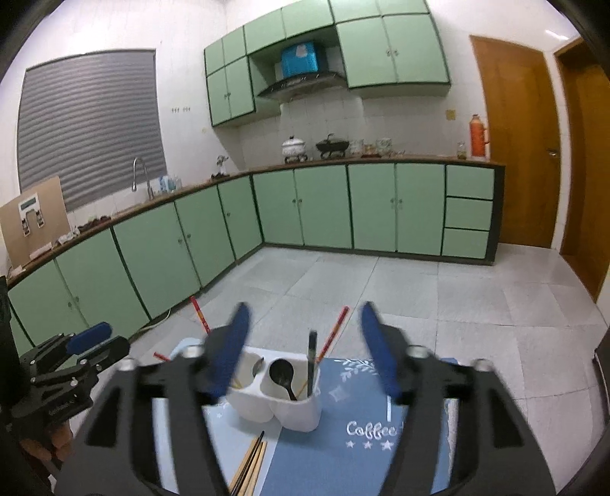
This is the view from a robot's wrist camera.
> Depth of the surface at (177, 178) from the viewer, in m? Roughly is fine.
1.9
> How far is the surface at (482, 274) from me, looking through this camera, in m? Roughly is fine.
1.4
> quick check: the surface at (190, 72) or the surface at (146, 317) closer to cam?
surface at (146, 317)
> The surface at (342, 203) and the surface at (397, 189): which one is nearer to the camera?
surface at (397, 189)
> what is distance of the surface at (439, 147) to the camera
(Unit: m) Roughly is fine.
1.7
